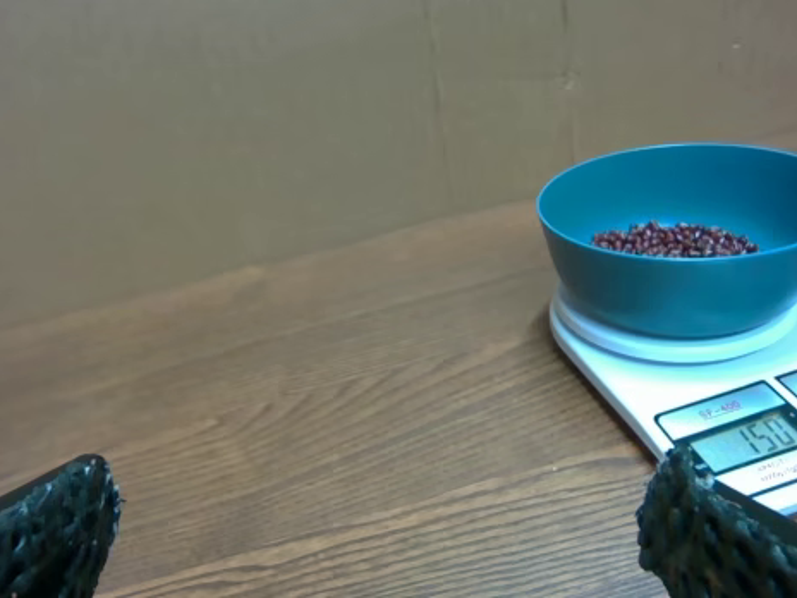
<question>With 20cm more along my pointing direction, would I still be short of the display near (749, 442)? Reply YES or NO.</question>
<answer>NO.</answer>
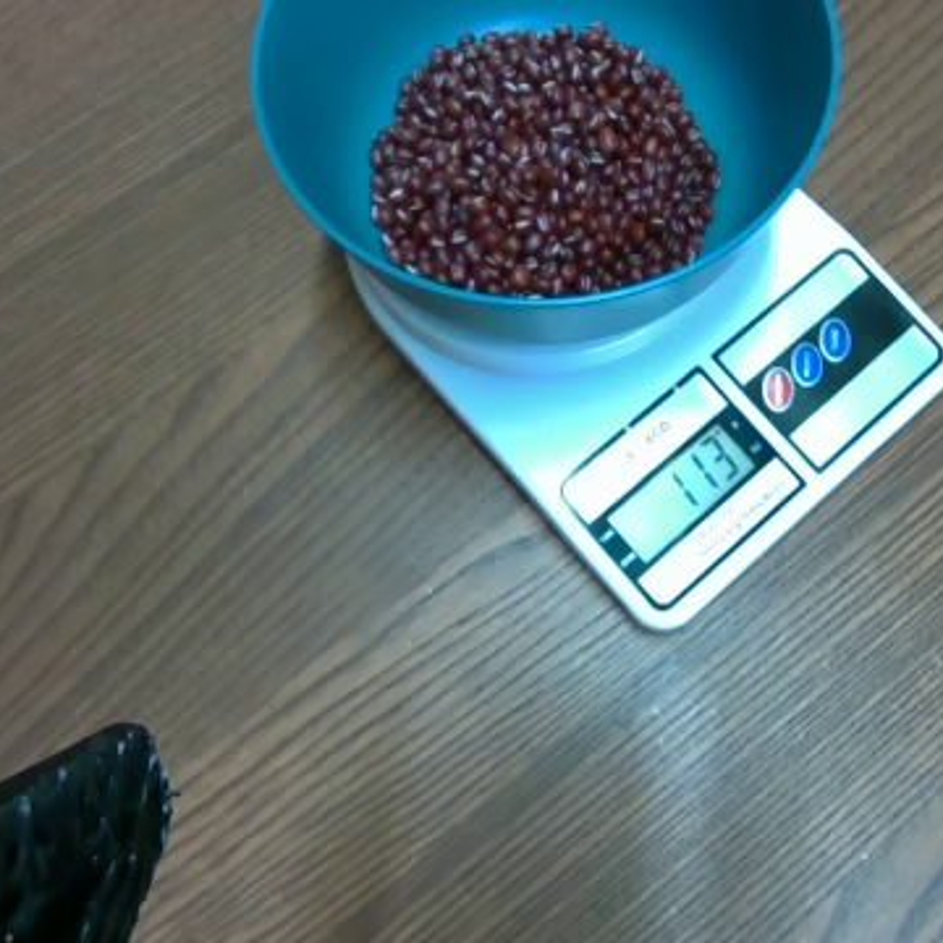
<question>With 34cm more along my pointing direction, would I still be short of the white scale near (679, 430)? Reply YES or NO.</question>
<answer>NO.</answer>
